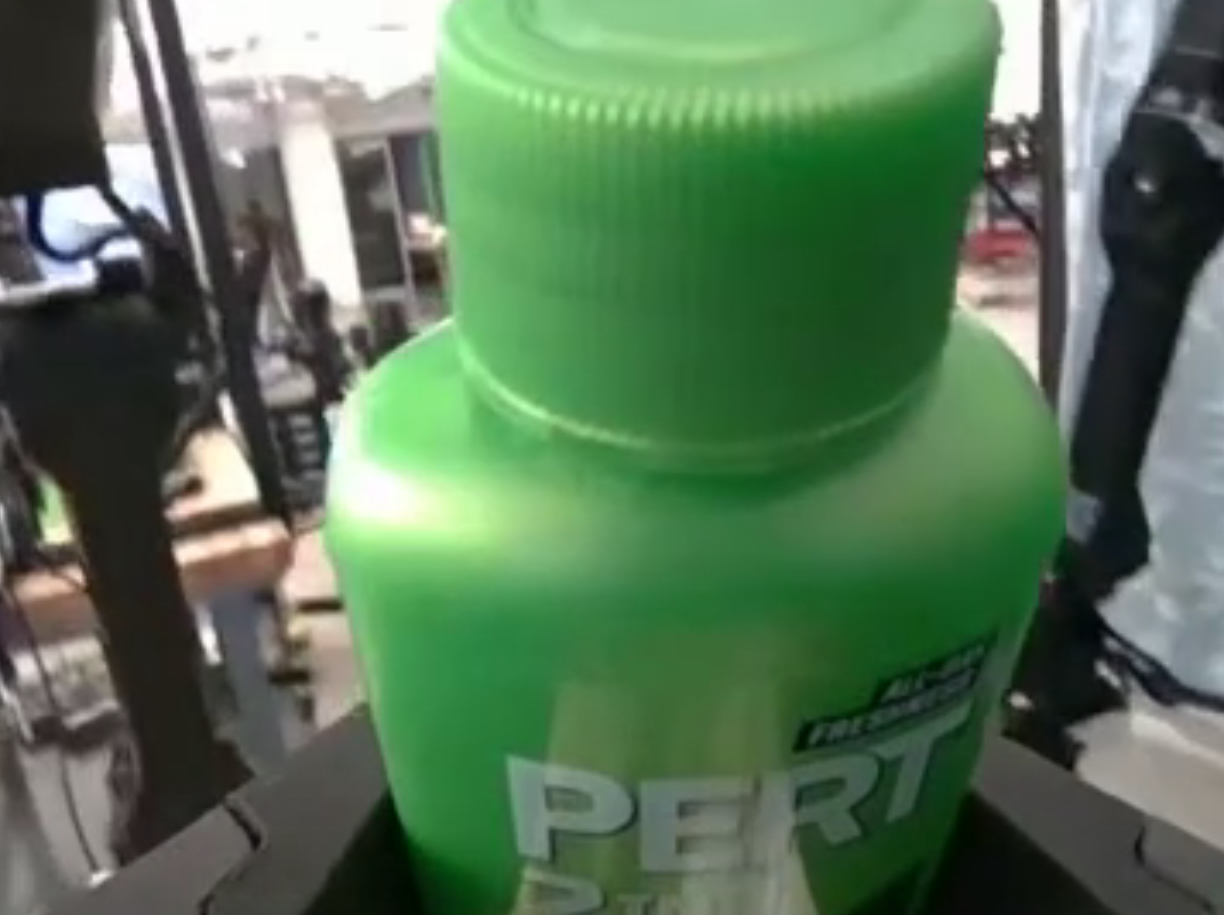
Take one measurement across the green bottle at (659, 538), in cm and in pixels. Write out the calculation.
Real size ≈ 4.0 cm
Opposite edges: (327, 538), (1057, 538)
Size in pixels = 1057 - 327 = 730 px
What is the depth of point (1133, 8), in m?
2.06
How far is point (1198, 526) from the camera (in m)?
2.29
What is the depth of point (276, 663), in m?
3.25
